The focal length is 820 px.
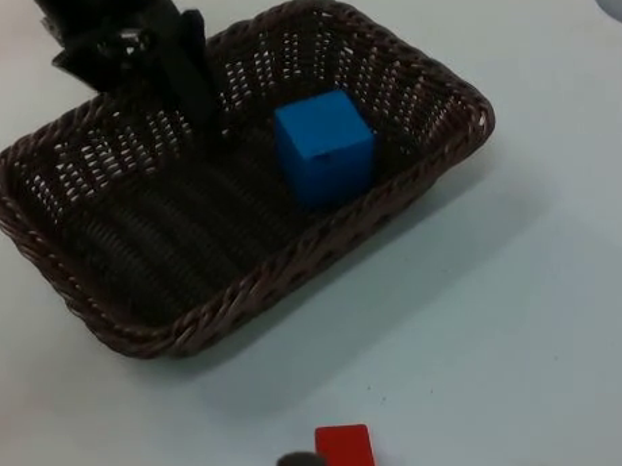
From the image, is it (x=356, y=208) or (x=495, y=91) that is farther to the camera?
(x=495, y=91)

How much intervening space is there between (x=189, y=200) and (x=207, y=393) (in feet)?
0.501

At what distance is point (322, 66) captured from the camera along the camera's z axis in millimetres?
633

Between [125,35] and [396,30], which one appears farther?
[396,30]

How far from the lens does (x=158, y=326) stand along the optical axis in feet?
1.652

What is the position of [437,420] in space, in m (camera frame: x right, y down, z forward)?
(0.072, 0.107, 0.466)

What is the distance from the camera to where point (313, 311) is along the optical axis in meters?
0.517

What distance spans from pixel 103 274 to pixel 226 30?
19.5 cm

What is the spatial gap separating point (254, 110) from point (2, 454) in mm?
304

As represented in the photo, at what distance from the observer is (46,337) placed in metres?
0.506

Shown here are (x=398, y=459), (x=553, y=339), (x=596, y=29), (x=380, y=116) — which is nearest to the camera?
(x=398, y=459)

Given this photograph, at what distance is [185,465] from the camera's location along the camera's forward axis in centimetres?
44.9

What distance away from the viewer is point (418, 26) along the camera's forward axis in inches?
27.99

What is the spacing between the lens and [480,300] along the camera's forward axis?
0.521 meters

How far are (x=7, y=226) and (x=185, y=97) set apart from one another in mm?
130

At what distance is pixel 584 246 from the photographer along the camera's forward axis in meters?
0.551

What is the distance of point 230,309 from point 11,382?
148 millimetres

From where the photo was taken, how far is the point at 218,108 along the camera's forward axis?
0.525 m

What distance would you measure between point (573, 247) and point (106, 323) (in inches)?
12.08

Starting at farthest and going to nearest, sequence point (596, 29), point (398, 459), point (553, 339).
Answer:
point (596, 29)
point (553, 339)
point (398, 459)

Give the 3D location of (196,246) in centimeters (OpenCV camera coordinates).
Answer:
(-7.6, 0.9, 54.6)

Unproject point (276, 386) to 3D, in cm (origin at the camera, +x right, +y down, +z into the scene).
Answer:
(-2.0, 9.1, 48.1)

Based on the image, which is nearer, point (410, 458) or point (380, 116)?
point (410, 458)
